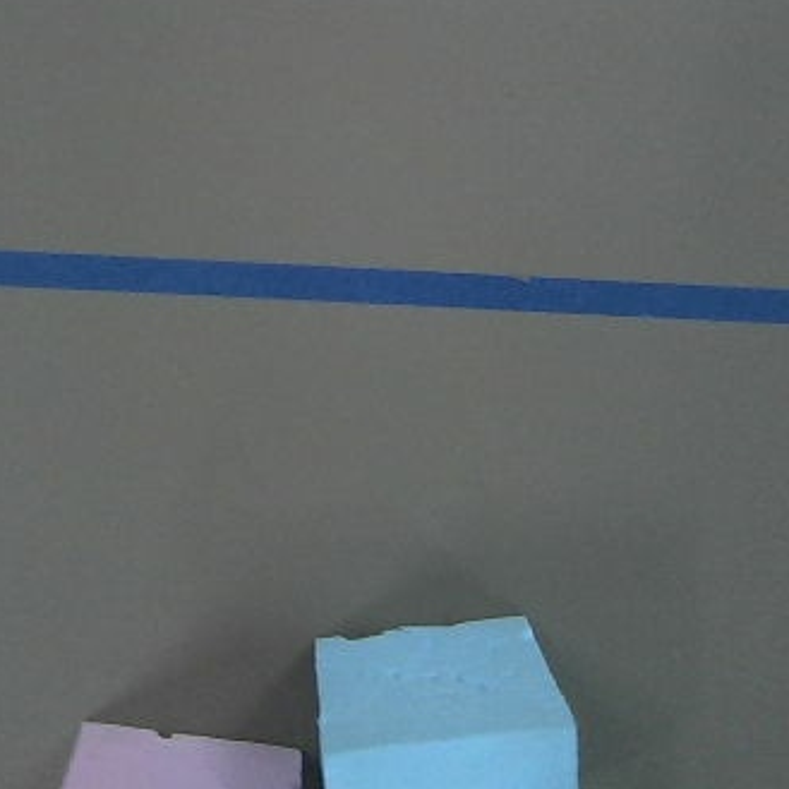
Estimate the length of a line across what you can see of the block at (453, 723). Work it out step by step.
True span ≈ 6.1 cm
Edges: (320, 723), (574, 723)
Apparent span = 574 − 320 = 254 px
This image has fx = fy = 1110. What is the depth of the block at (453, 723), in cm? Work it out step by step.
Distance = focal length × true span / apparent span = 1110 × 6.1 / 254 = 26.7 cm
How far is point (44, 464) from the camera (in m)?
0.312
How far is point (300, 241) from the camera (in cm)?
30.9
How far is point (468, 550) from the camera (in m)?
0.320
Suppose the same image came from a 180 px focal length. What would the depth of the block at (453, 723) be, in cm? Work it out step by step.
Distance = focal length × true span / apparent span = 180 × 6.1 / 254 = 4.3 cm
